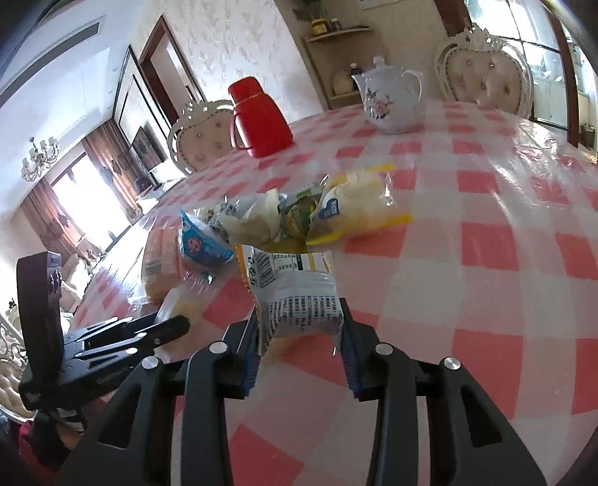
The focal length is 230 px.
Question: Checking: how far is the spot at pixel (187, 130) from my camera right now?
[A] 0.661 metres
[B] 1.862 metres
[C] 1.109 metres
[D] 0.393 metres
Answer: [C]

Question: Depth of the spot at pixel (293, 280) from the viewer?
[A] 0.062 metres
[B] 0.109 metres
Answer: [B]

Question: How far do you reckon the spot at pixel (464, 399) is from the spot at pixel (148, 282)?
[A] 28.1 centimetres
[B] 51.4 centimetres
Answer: [A]

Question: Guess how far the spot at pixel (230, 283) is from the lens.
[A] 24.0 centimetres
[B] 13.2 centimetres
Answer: [A]

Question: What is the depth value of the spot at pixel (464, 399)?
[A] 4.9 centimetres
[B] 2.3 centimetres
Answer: [A]

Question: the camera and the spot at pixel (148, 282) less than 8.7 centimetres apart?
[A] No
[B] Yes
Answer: [A]

